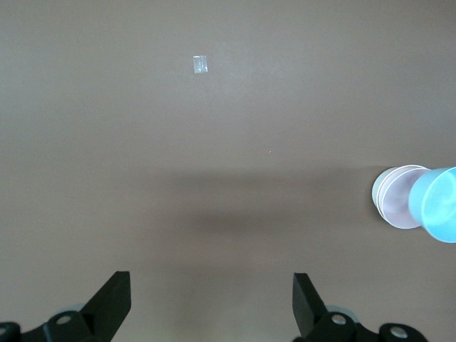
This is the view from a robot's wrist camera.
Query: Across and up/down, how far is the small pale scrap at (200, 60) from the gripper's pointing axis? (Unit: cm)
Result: 4 cm left / 24 cm up
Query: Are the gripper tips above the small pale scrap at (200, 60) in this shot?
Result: No
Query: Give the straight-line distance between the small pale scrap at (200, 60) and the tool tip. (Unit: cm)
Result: Approximately 44 cm
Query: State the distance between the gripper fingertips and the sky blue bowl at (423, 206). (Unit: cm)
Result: Approximately 36 cm
